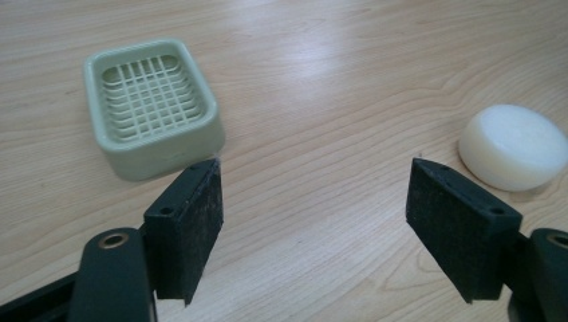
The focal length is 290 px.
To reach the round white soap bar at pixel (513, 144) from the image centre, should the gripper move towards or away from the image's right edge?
towards
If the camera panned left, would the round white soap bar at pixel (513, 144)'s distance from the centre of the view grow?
yes
